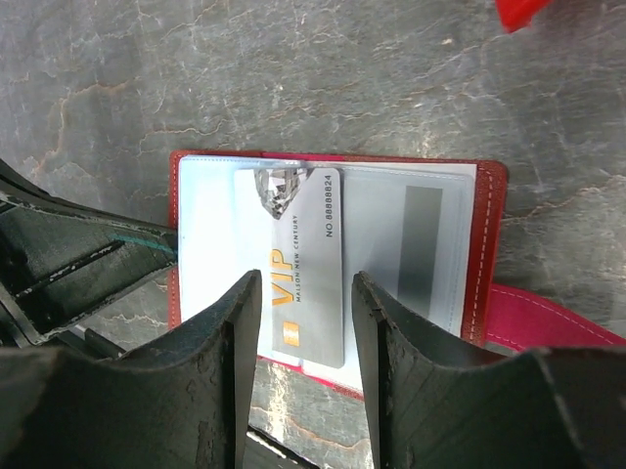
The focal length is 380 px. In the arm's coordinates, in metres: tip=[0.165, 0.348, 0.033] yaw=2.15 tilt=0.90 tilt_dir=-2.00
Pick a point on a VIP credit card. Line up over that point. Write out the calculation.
VIP credit card: at (294, 202)
Where the gripper would land: (326, 272)
Gap right in the image: about -0.013 m
Gap up in the image: about 0.029 m
Image right, in the arm's axes = (cos(yaw), sin(yaw)) = (cos(2.15), sin(2.15)) = (-0.547, 0.837)
Image up, in the arm's axes = (-sin(yaw), cos(yaw)) = (-0.837, -0.547)
Move = gap right * image right + gap up * image up = -0.013 * (-0.547, 0.837) + 0.029 * (-0.837, -0.547) = (-0.017, -0.027) m
Goal = tip + move = (0.165, 0.348) + (-0.017, -0.027) = (0.148, 0.321) m
Length of the move = sqrt((-0.017)^2 + (-0.027)^2) = 0.032 m
Lined up before the move (within 0.02 m)? 0.032 >= 0.02, so no
